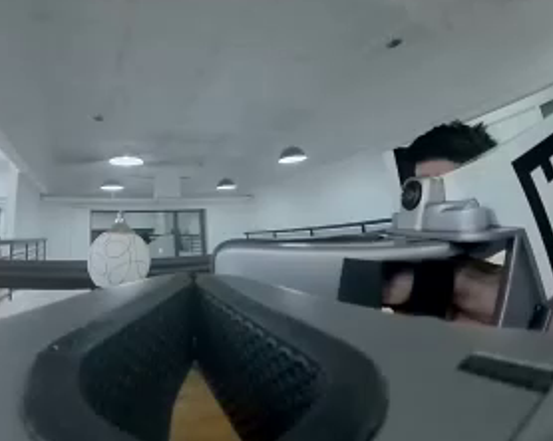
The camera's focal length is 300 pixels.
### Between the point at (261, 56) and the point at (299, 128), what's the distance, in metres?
1.890 m

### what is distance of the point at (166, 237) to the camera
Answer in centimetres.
651.6 cm

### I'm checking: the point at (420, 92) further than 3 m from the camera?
yep

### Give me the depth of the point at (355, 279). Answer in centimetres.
12.0 cm

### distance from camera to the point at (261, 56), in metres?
3.191 m

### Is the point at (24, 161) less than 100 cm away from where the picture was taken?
nope

